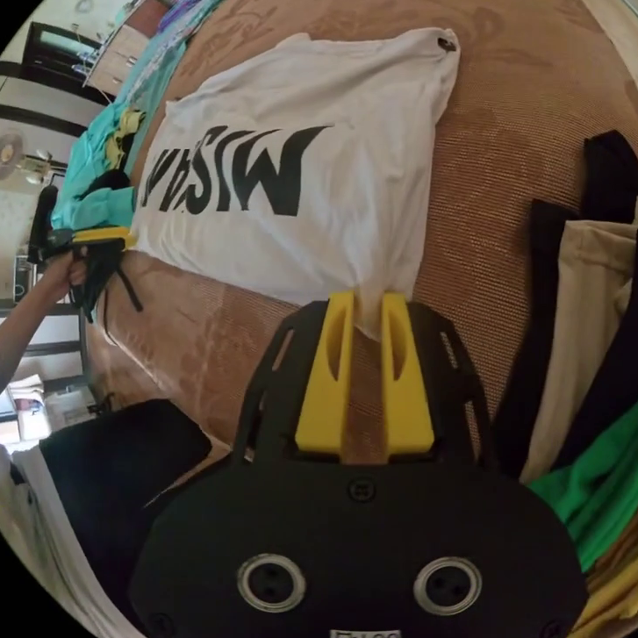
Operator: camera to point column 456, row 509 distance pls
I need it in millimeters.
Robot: 39 mm
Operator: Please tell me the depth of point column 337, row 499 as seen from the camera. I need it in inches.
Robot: 1.8 in
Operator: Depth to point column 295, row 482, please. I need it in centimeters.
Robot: 5.1 cm
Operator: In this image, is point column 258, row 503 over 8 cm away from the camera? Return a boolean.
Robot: False
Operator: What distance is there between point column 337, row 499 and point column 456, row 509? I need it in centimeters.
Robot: 2.7 cm
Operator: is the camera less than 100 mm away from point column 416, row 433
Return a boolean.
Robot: True
